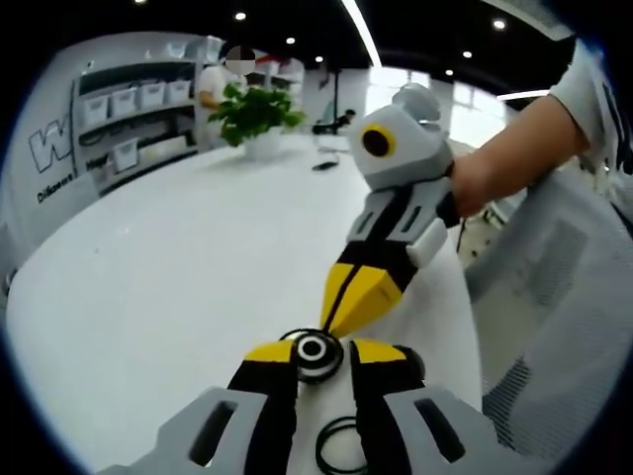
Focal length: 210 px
Of the pair the point at [326, 313] and the point at [222, 214], the one farther out is the point at [222, 214].
Of the point at [260, 186] and the small metal wheel at pixel [312, 354], the one farther from the camera is the point at [260, 186].
The straight-line distance between the small metal wheel at pixel [312, 354] and the point at [222, 214] is 31 cm.
The point at [331, 118] and the point at [481, 194] are 205 cm apart.
